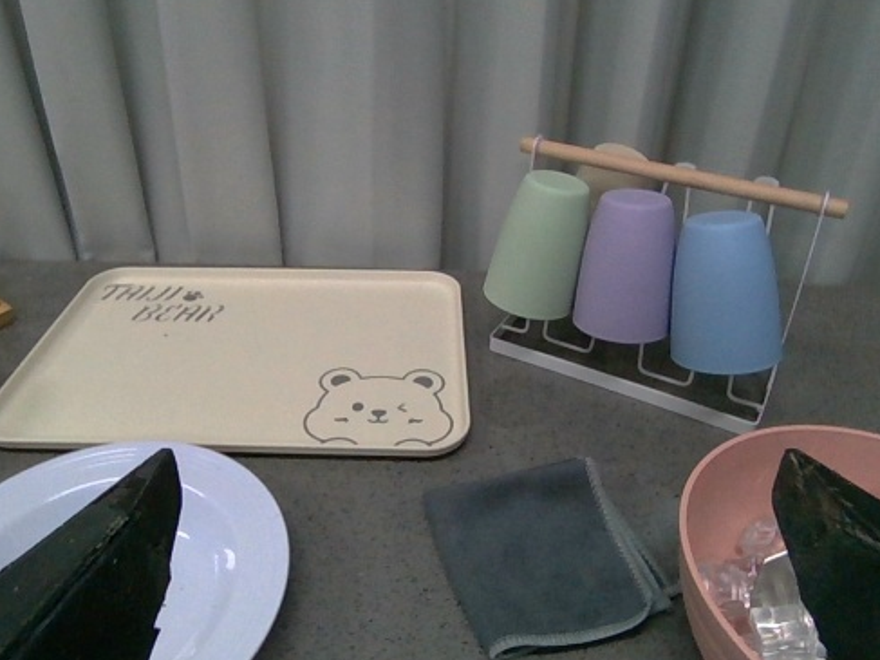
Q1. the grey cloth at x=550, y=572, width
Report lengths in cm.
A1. About 12.2 centimetres

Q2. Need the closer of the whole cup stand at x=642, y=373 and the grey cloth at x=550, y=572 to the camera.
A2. The grey cloth

